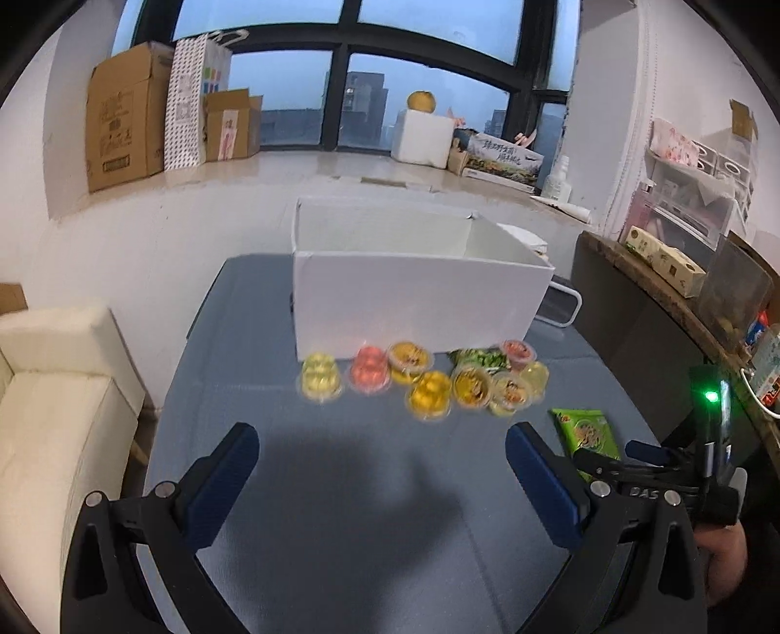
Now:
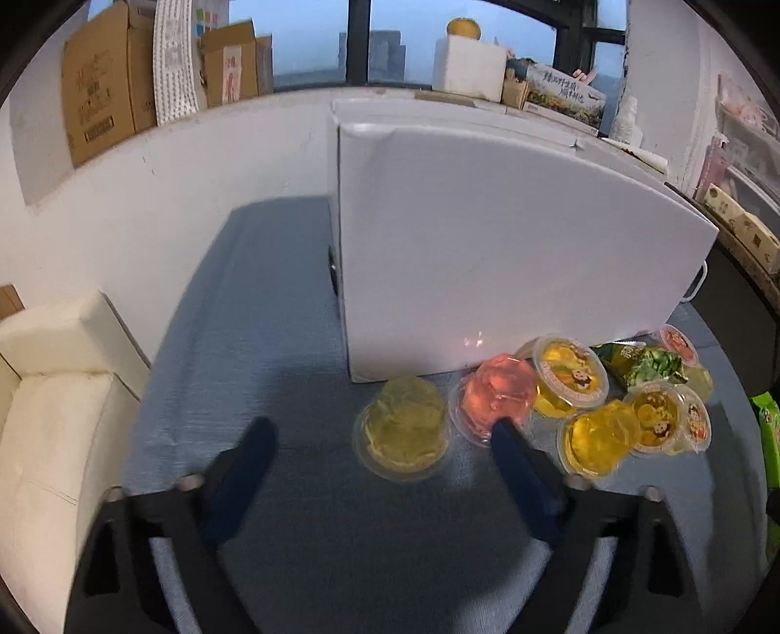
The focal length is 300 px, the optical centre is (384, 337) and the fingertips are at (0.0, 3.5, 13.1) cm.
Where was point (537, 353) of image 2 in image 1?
[391, 347]
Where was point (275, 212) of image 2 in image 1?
[258, 263]
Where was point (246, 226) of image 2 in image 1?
[239, 274]
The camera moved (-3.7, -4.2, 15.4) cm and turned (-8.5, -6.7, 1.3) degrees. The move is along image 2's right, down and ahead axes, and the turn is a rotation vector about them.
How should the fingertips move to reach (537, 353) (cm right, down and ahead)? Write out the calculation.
Match in image 1: (391, 347)
Lens distortion: too large to triangulate
Depth ~ 13.6 cm
Right of the camera ~ 7.6 cm
Down from the camera ~ 0.8 cm
From the fingertips = (right, down, depth) - fingertips = (7.6, 0.8, 13.6) - (0.0, 3.5, 13.1) = (7.6, -2.7, 0.5) cm
Between the fingers? no
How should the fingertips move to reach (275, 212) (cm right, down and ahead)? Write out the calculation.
Match in image 1: (258, 263)
Lens distortion: too large to triangulate
Depth ~ 29.3 cm
Right of the camera ~ -12.0 cm
Down from the camera ~ -13.7 cm
From the fingertips = (right, down, depth) - fingertips = (-12.0, -13.7, 29.3) - (0.0, 3.5, 13.1) = (-12.0, -17.2, 16.2) cm
Between the fingers? no
